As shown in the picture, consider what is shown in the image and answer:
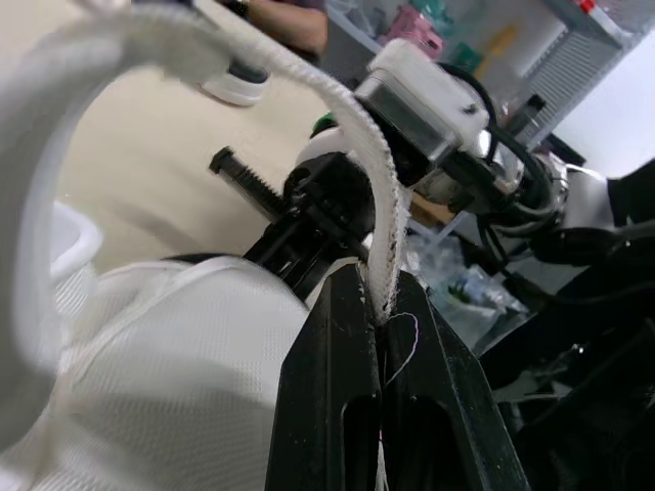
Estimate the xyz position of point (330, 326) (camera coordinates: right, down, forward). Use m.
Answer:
(0.000, 0.013, 0.067)

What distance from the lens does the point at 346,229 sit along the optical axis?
17.5 centimetres

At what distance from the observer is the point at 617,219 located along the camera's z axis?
0.288 metres

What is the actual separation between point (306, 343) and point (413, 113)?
0.324 ft

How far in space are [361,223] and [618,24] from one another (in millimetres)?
1575

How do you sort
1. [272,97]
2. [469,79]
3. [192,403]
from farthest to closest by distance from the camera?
[272,97]
[469,79]
[192,403]

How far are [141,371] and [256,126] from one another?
28.8 centimetres

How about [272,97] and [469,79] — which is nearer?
[469,79]

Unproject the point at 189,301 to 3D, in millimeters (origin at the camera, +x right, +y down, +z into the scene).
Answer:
(-41, 16, 119)

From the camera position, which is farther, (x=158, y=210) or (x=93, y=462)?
(x=158, y=210)

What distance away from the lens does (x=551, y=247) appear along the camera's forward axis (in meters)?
0.313

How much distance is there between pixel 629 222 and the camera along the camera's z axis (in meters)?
0.286

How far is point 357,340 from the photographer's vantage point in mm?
64

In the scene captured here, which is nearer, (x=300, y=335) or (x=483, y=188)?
(x=300, y=335)

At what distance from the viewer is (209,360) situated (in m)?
0.107

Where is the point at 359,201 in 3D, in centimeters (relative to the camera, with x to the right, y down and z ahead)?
(1.4, -2.0, 17.8)

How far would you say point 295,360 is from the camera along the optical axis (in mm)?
64

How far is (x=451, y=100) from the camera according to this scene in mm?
136

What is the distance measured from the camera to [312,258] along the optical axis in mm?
175

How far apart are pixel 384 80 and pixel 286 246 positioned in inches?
3.04

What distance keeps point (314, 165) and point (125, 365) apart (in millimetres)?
120

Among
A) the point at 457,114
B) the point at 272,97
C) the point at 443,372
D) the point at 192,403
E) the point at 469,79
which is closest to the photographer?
the point at 443,372
